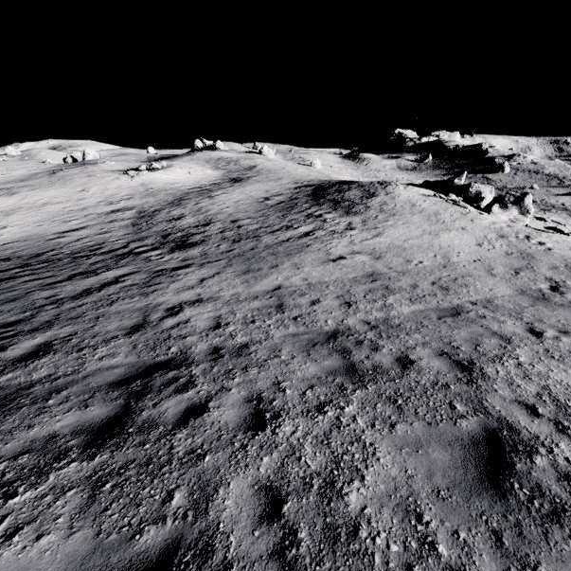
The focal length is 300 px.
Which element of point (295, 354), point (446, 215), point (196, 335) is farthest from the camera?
point (446, 215)

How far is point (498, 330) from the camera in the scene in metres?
7.65

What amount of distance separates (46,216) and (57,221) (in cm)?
216

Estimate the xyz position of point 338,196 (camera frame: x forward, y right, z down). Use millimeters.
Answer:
(28265, 4959, -8314)

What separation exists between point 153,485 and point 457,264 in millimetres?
14294

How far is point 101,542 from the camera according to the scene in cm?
282

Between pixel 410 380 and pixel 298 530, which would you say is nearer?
pixel 298 530

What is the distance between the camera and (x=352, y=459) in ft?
12.2

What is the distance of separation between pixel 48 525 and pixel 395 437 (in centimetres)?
398

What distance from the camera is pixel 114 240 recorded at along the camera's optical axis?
768 inches

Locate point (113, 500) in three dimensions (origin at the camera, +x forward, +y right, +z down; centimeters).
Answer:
(325, -184, 230)

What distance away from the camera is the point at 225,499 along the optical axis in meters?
3.20

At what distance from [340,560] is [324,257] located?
12.7 meters

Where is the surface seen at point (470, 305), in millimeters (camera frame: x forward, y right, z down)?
(9564, 5873, 630)

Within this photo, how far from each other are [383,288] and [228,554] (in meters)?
9.58

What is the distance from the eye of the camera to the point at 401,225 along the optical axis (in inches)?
788

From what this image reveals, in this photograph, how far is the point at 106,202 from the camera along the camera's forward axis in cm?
3048

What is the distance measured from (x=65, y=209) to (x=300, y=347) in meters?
30.3

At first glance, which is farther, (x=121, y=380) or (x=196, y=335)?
(x=196, y=335)

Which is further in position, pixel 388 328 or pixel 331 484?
pixel 388 328

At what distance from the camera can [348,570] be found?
2.54 meters

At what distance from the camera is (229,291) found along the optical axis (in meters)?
11.0

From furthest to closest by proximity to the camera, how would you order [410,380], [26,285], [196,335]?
[26,285]
[196,335]
[410,380]
